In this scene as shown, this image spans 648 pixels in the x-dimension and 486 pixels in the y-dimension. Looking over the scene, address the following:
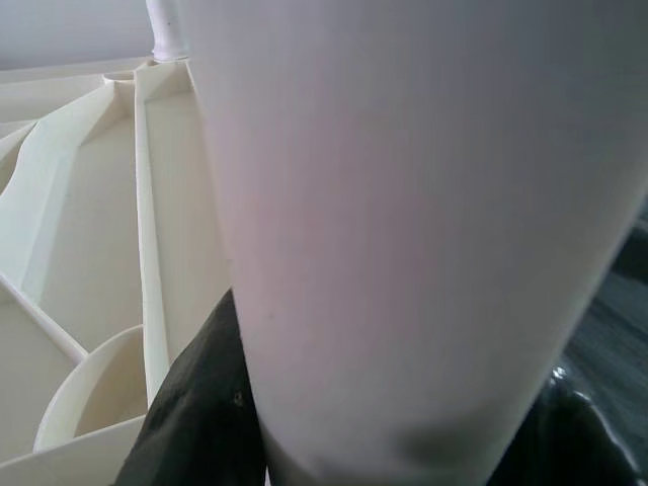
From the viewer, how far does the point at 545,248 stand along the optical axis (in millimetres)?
49

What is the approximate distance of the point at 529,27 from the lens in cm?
3.8

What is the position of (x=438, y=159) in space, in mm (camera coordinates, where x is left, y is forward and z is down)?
(-12, 43, -8)

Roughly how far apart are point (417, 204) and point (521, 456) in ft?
0.139

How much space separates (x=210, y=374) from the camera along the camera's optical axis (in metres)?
0.060

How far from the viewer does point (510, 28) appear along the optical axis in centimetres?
3.8

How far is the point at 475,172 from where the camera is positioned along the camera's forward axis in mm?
44

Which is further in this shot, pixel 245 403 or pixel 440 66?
pixel 245 403

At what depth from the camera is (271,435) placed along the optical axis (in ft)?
0.201

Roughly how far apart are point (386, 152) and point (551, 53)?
1.8 cm

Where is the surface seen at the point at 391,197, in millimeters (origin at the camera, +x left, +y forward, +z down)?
(-7, 46, -5)

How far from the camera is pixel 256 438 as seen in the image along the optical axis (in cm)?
6.2

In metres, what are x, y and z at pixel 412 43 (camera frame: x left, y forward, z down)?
(-0.008, 0.039, -0.019)

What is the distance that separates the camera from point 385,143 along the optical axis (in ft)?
0.142

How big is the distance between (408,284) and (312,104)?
24 millimetres

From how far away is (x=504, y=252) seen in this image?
0.158 feet

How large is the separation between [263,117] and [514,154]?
2.7cm
